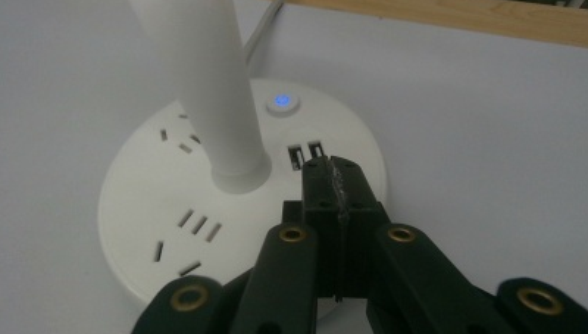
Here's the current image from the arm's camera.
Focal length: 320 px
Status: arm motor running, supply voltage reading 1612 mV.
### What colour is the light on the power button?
The light on the power button is blue.

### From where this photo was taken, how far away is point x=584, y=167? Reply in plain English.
15.5 cm or so.

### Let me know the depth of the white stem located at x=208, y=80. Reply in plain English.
Close to 8.2 cm.

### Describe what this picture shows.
A dark robot gripper is held over a round white base with power sockets, USB ports, a lit button and an upright post, sitting on a pale surface.

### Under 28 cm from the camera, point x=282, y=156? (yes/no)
yes

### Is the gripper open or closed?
It is closed.

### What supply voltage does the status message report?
The reported supply voltage is 1612 mV.

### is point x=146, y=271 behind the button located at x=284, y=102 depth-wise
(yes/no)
no

